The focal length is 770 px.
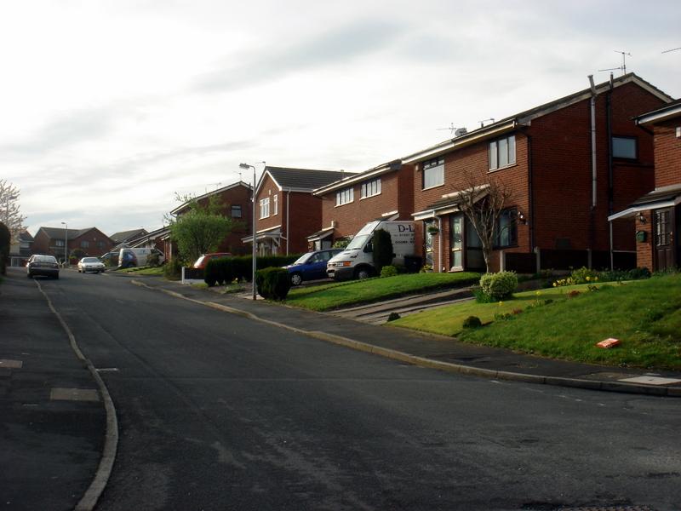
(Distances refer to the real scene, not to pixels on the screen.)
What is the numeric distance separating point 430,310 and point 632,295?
22.8 feet

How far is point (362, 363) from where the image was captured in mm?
15570

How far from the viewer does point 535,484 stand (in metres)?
6.49

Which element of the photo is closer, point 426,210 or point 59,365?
point 59,365

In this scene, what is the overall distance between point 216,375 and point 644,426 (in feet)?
23.3

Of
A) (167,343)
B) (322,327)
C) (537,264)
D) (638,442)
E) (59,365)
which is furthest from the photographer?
(537,264)

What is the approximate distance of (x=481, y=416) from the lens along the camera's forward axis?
9.70 meters

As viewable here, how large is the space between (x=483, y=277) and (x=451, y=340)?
4.36 metres

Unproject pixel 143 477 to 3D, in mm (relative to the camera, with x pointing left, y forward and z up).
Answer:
(1755, 6871, -1975)

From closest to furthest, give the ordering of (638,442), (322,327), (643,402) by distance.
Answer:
(638,442) < (643,402) < (322,327)

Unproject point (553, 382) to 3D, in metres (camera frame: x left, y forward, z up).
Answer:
(-3.52, 12.75, -2.10)

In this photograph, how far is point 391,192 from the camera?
39.8m

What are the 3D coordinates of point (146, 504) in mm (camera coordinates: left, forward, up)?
(1523, 6066, -1958)

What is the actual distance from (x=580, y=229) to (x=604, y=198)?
1650mm

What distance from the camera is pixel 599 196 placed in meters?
28.7

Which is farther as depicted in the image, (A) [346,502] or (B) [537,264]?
(B) [537,264]

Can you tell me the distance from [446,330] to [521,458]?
38.7 ft

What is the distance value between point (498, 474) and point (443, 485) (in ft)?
2.05

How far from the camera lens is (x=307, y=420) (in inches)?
368

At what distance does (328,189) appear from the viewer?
47.3 meters

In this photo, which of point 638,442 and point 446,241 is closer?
point 638,442

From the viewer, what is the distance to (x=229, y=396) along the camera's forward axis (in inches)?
436

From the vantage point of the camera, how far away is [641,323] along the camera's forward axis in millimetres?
15336
